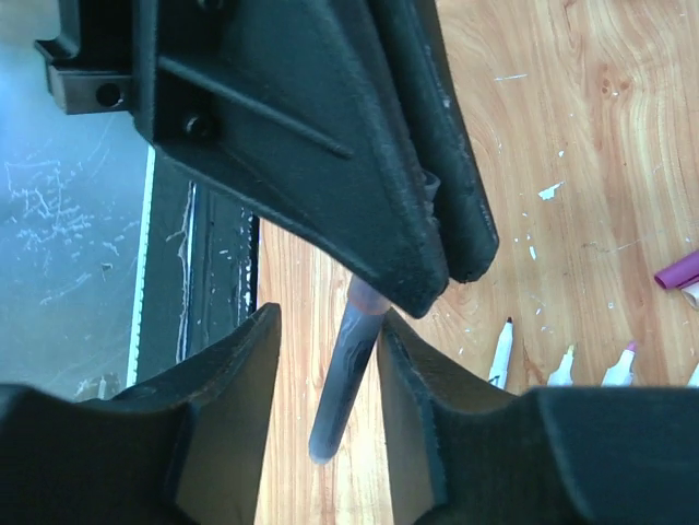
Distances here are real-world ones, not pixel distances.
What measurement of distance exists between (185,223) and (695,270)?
0.38 metres

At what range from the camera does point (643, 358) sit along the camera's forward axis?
0.24 meters

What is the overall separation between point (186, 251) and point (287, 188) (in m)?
0.32

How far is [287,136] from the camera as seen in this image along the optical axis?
0.09 m

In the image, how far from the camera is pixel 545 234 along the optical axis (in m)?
0.28

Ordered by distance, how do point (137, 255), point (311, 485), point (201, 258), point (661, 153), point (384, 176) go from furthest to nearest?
point (137, 255) > point (201, 258) > point (311, 485) > point (661, 153) > point (384, 176)

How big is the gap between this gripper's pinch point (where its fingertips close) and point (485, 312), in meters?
0.16

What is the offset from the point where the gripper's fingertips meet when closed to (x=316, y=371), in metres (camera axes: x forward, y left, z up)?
(0.167, 0.016, -0.063)

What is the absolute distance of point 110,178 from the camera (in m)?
0.45

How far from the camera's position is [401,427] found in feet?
0.25

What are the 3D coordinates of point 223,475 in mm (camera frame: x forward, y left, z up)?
(76, 22, -39)

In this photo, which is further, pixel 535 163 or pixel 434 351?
pixel 535 163

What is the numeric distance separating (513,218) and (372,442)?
0.18 metres

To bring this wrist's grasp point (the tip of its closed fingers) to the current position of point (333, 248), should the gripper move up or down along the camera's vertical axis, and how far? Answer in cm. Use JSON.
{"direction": "up", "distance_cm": 2.2}

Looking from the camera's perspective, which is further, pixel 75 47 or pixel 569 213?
pixel 569 213

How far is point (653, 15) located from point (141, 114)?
0.34m

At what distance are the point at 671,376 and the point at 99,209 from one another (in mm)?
505

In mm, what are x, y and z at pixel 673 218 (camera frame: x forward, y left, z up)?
(250, -195, 25)

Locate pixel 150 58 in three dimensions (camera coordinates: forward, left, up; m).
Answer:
(0.091, 0.043, 0.044)

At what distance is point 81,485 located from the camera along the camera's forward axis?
0.04 meters

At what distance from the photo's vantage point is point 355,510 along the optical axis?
28.3 centimetres

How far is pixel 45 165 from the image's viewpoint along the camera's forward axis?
50.5 cm

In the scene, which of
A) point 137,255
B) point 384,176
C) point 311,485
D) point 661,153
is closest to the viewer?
point 384,176

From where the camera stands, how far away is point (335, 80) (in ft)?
0.26

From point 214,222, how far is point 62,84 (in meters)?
0.30

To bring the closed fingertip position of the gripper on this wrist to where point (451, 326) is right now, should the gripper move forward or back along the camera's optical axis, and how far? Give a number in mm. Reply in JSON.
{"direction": "forward", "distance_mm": 137}
